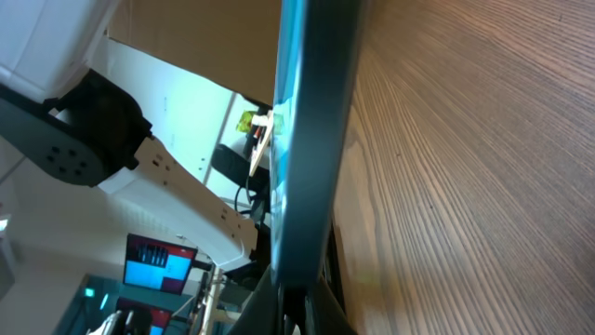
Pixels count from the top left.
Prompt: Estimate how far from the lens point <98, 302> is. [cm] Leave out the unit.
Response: 395

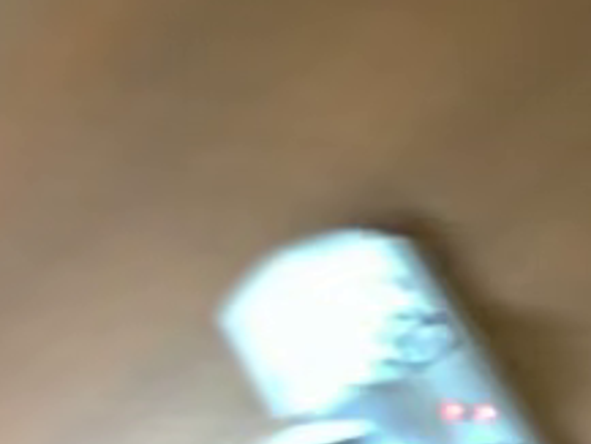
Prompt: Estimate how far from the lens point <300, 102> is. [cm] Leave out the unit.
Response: 37

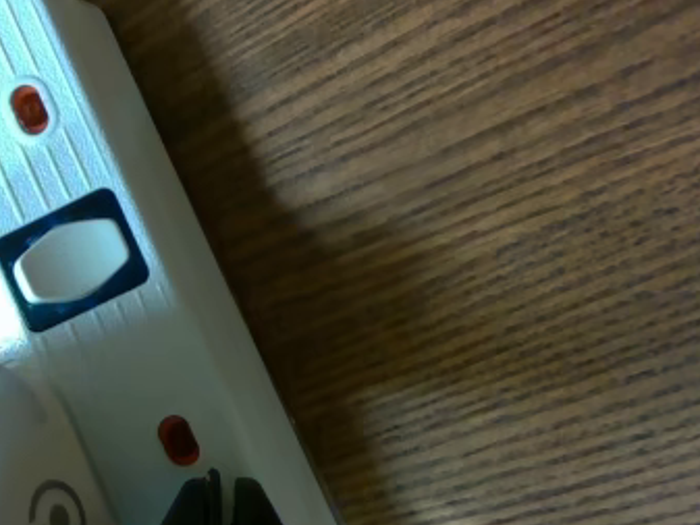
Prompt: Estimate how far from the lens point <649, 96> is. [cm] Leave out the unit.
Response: 9

